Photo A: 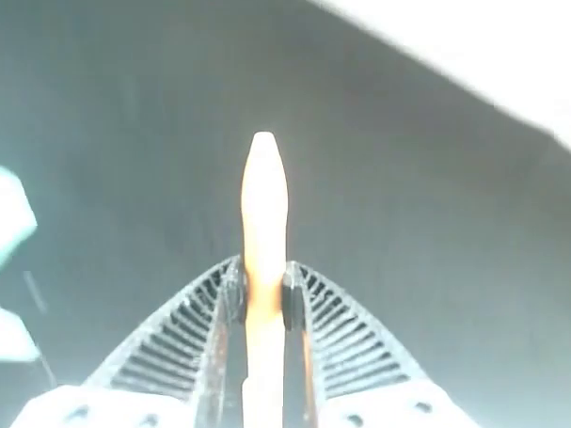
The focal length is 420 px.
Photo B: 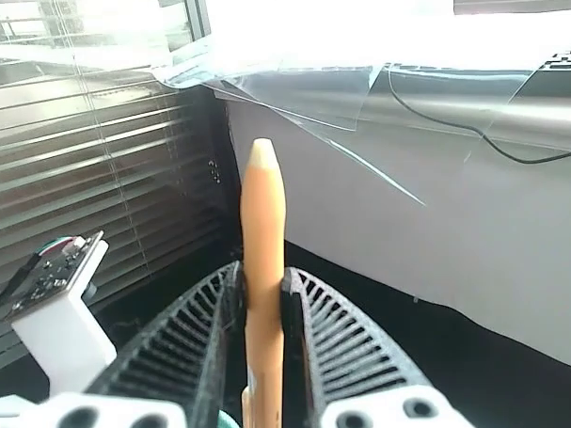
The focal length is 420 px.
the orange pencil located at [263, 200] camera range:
123mm
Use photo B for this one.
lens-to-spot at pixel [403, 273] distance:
598mm
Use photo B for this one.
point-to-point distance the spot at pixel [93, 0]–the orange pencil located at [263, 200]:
654mm
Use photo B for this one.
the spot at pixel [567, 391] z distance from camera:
441mm
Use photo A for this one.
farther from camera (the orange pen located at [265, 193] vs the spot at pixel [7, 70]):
the spot at pixel [7, 70]
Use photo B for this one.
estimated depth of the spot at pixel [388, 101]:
481mm
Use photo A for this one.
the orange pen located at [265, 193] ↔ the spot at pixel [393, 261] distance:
248mm
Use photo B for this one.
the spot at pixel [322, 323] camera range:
105mm
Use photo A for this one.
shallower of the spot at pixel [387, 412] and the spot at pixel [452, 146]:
the spot at pixel [387, 412]
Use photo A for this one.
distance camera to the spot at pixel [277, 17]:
399mm
